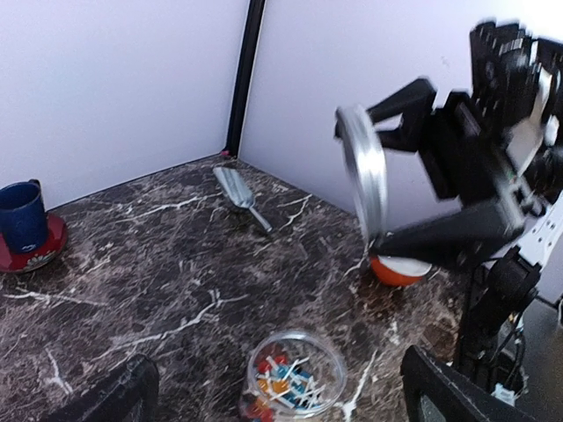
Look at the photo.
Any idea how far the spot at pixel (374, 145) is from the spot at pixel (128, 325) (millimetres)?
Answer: Around 347 mm.
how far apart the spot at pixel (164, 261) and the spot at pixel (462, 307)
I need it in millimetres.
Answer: Around 522 mm.
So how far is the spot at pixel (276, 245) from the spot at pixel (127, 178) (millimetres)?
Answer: Around 386 mm.
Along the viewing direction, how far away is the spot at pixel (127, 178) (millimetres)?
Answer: Around 640 mm.
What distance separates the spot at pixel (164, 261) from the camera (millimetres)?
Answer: Around 441 mm.
